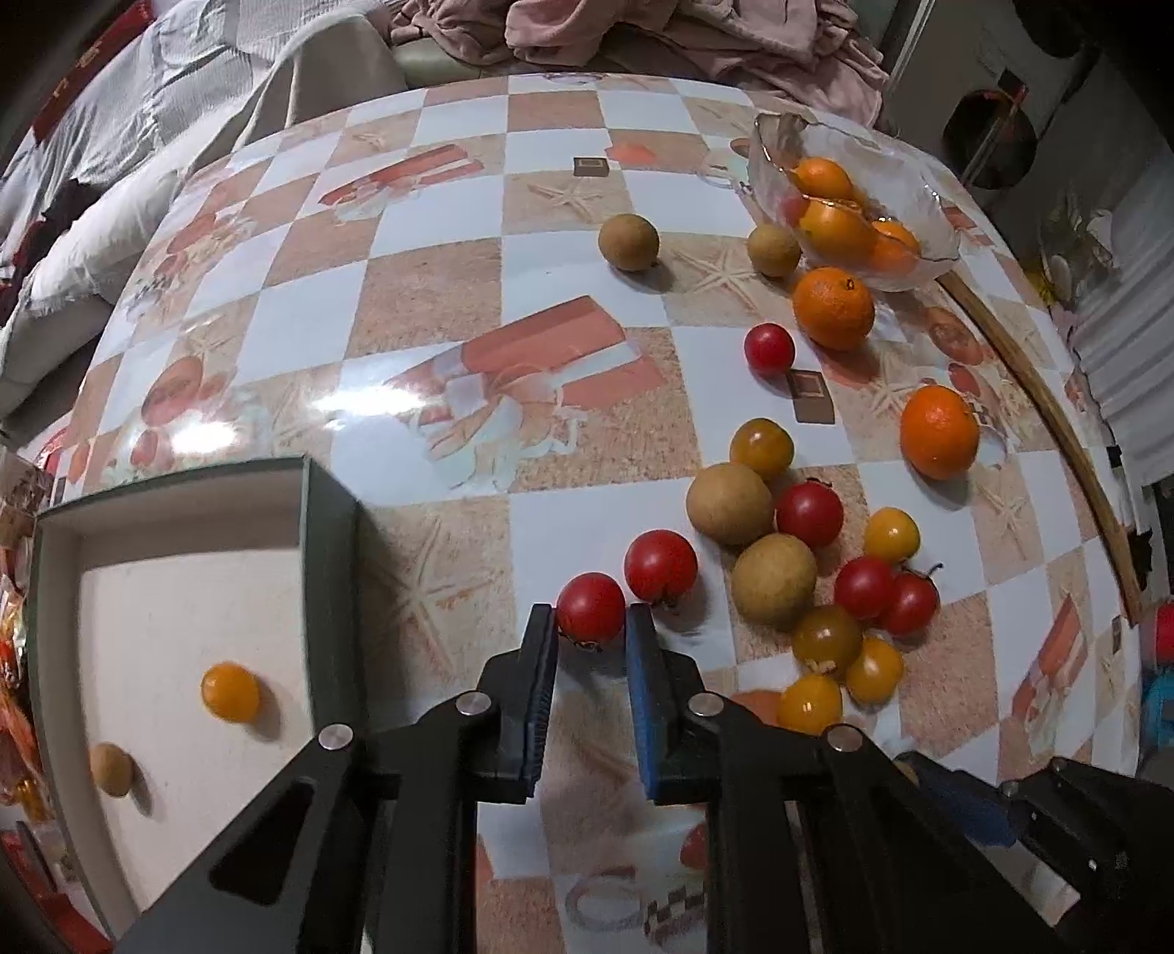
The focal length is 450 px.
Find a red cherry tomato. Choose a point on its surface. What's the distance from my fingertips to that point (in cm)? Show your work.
Where the fingertips would meet: pixel (590, 619), depth ≈ 13.1 cm
Red cherry tomato: pixel (662, 561), depth ≈ 12.1 cm
Ahead = object depth - fingertip depth = 12.1 - 13.1 = -1.0 cm
Right of the fingertips ≈ 1.9 cm
Down from the fingertips ≈ -1.8 cm
Total distance = sqrt(ahead^2 + right^2 + down^2) = sqrt((-1.0)^2 + 1.9^2 + (-1.8)^2) = 2.8 cm
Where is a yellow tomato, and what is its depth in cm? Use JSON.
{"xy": [890, 534], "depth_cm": 12.7}
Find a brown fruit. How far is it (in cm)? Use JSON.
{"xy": [825, 641], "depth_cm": 11.6}
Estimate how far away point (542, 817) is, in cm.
11.2
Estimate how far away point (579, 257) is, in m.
0.177
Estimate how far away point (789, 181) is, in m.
0.149
